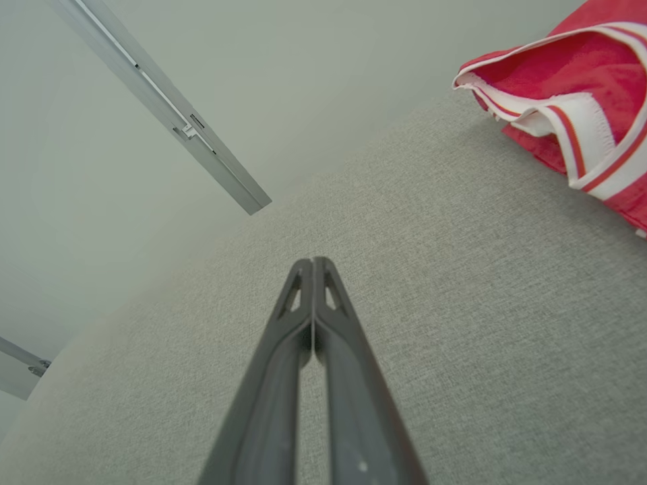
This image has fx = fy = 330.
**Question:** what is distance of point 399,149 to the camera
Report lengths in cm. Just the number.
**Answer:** 36.3

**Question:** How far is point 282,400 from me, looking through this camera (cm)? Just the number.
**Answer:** 6.3

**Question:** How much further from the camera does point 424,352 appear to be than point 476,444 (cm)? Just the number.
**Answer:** 3.8

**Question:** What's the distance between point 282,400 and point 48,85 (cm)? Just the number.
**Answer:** 87.3

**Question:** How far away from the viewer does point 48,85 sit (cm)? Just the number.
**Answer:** 62.9

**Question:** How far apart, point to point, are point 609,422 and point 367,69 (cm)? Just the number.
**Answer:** 67.5

